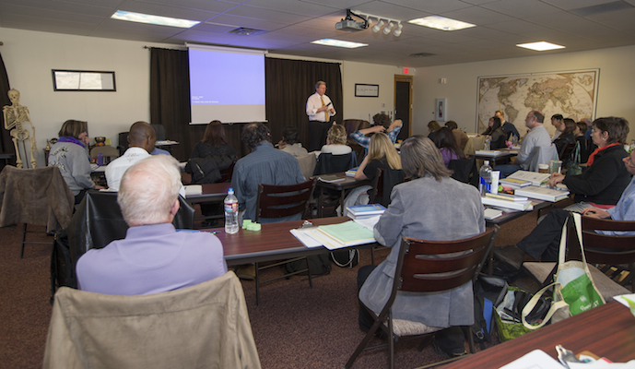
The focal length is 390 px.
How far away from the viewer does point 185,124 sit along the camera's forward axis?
764 cm

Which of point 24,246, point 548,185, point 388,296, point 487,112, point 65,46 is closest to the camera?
point 388,296

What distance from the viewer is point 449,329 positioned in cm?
204

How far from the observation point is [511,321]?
2.09 metres

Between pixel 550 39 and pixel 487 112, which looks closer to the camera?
pixel 550 39

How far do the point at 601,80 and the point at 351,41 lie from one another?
5583 mm

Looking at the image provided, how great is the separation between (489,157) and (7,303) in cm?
595

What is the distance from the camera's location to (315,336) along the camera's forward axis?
7.80ft

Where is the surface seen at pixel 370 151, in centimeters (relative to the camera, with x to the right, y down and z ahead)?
(49, -30, 359)

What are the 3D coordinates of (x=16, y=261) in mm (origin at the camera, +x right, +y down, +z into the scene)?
(-2759, 705, 3553)

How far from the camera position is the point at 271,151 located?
3010 millimetres

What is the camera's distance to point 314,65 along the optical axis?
9.38 metres

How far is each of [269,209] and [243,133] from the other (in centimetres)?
75

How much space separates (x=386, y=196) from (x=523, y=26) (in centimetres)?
428

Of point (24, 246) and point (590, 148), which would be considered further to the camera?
point (590, 148)

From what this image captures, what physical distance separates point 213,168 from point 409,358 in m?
2.68

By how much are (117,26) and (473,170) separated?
536cm

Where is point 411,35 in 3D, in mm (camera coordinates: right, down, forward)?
(1596, -2526, 6586)

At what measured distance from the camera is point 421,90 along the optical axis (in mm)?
11891

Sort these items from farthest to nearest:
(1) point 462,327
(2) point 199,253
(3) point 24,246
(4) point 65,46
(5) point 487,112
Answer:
(5) point 487,112, (4) point 65,46, (3) point 24,246, (1) point 462,327, (2) point 199,253

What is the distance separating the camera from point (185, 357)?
101cm

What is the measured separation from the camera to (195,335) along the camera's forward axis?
100cm

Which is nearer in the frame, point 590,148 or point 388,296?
point 388,296
